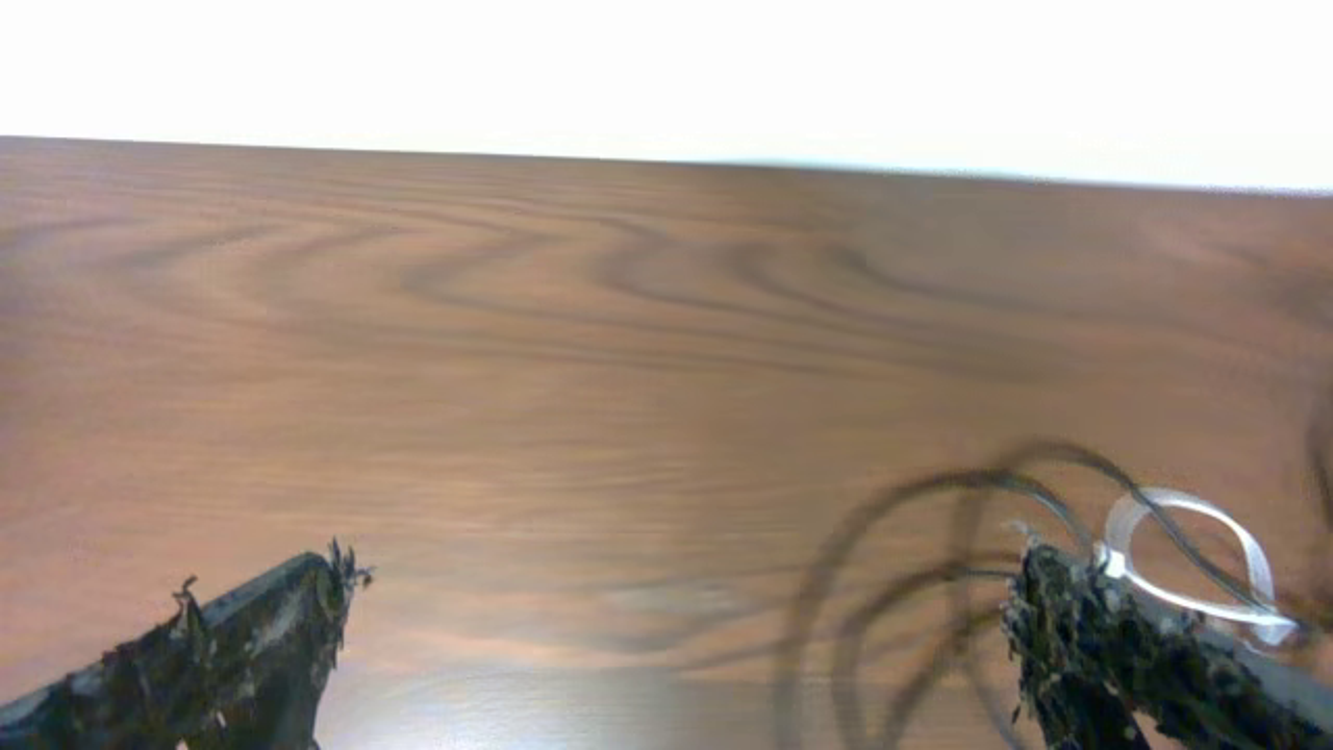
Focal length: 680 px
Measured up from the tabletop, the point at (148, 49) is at 10 centimetres.
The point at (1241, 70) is 10 centimetres above the tabletop.
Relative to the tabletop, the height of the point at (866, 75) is 9 centimetres.
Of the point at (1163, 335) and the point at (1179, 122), the point at (1179, 122) is higher.
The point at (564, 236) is 0 centimetres above the tabletop.
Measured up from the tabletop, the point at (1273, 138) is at 4 centimetres.
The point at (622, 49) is 11 centimetres above the tabletop.
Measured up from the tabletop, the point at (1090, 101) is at 7 centimetres.
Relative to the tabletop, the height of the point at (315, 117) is 4 centimetres.
